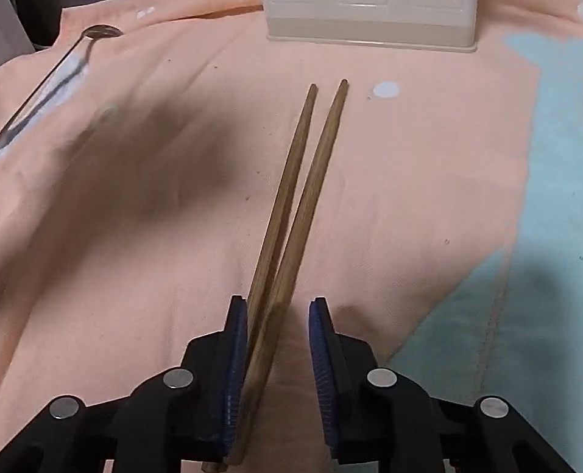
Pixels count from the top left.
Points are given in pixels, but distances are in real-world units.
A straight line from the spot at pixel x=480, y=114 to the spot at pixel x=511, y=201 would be 7 cm long.
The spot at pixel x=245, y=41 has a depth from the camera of 32 cm.
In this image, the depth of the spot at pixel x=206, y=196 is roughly 20 cm.
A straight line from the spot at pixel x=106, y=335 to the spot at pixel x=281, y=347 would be 8 cm long.
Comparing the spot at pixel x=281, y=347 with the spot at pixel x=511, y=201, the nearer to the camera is the spot at pixel x=281, y=347.
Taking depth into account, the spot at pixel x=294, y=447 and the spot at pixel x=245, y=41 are 33 cm apart.
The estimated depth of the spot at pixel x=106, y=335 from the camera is 16 cm.
